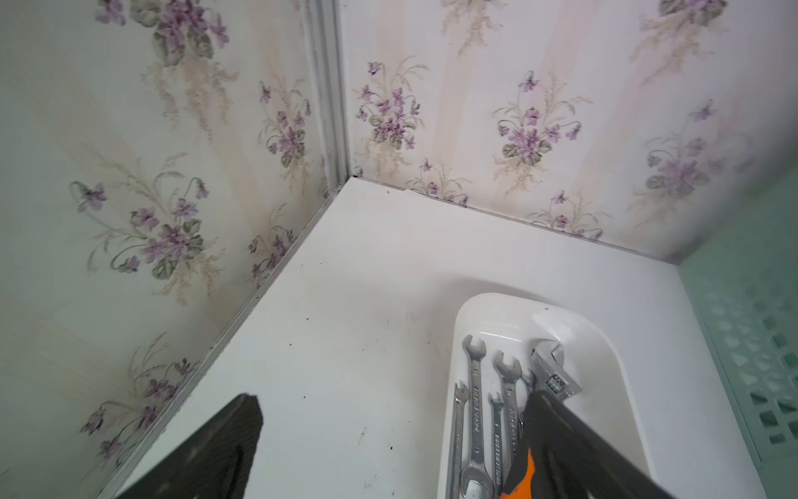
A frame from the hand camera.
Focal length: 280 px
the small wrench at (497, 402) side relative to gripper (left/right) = right
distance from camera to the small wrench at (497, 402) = 31 centimeters
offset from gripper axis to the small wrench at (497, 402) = right 11 centimeters, then down 20 centimeters
